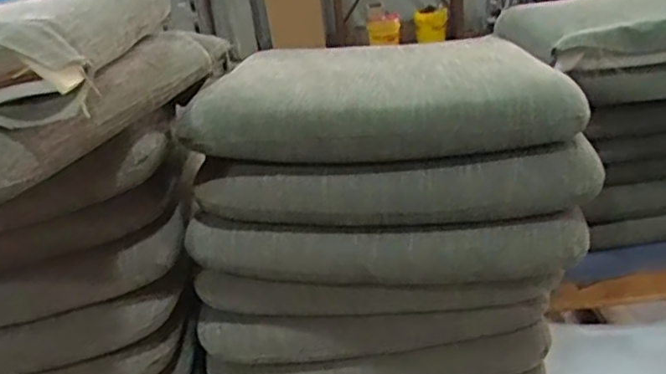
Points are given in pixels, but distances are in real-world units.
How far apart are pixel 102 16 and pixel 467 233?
16.30 inches

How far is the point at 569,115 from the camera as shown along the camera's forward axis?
2.062 ft

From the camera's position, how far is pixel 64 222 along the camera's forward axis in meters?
0.679

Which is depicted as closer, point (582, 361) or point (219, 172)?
point (219, 172)

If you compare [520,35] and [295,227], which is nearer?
[295,227]

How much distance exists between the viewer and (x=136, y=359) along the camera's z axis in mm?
728

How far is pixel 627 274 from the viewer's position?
3.986 feet

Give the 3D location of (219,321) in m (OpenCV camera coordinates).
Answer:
(-0.138, 0.165, 0.772)

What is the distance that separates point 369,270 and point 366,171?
107 mm

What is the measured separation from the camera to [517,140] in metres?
0.618

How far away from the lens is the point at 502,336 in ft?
2.503

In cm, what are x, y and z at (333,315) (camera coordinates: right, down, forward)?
(0.1, 14.9, 73.3)

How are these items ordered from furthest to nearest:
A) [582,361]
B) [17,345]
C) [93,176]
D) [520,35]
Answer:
[520,35], [582,361], [17,345], [93,176]

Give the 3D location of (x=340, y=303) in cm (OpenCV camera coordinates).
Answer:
(0.9, 13.4, 72.6)

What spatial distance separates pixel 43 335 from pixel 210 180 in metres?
0.249

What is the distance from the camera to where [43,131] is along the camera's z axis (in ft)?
1.659

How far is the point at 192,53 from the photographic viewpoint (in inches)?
28.82

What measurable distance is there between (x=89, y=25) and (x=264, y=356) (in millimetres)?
411

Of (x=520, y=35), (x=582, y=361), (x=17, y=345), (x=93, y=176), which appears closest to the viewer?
(x=93, y=176)

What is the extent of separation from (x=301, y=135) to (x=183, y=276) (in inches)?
9.54

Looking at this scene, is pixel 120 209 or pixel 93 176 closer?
pixel 93 176

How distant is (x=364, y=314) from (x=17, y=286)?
1.252 ft

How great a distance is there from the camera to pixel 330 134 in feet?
2.046
